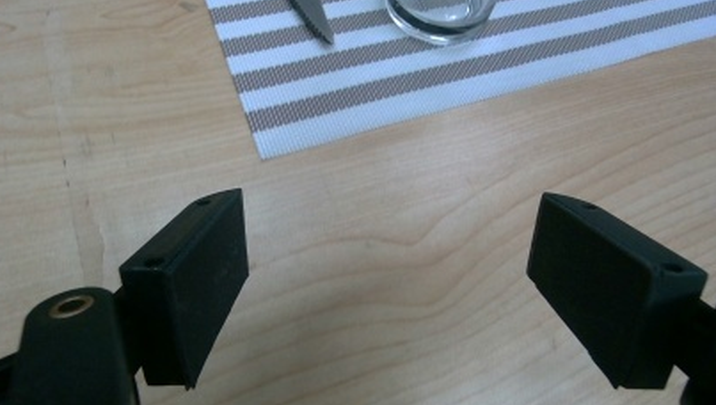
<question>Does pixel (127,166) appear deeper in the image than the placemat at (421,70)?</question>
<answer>No.</answer>
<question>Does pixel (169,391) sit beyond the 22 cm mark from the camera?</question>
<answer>No.</answer>
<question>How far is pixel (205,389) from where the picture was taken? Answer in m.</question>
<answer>Approximately 0.132 m.</answer>
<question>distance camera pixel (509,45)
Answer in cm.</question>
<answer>Approximately 21.1 cm.</answer>
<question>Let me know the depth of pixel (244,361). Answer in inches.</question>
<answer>Approximately 5.4 in.</answer>
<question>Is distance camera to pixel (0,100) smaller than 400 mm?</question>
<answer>Yes.</answer>
